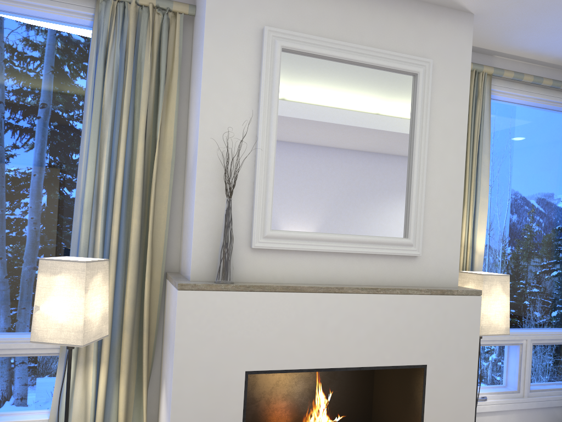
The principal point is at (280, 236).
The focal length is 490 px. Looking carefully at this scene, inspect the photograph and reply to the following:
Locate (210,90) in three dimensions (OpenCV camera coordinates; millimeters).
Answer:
(-292, -605, 2014)

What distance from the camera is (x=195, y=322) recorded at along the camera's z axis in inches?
75.3

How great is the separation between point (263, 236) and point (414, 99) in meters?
0.99

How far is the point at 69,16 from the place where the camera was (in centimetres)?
221

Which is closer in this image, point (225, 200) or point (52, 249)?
point (225, 200)

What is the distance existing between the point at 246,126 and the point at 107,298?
916 millimetres

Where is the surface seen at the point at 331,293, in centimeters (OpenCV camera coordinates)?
(22, 24, 211)

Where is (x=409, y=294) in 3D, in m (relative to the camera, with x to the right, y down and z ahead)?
(0.59, 0.26, 2.22)

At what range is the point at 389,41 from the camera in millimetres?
2278

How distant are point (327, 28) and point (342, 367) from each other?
1502 millimetres

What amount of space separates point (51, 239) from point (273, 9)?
144cm

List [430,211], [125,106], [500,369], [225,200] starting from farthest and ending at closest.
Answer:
[500,369], [430,211], [125,106], [225,200]

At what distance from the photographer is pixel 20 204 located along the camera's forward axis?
2.21 metres

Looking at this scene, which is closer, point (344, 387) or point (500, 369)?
point (344, 387)

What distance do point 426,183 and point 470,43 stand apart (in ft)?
2.44

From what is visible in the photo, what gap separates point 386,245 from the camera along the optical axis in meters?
2.27

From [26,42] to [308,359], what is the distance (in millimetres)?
1900

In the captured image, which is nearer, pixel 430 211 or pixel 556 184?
pixel 430 211

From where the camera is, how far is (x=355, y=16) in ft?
7.28

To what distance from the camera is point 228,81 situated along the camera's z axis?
2.04 meters

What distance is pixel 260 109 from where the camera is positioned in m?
2.06

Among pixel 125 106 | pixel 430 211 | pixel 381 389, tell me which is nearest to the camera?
pixel 125 106

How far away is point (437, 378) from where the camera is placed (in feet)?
7.49
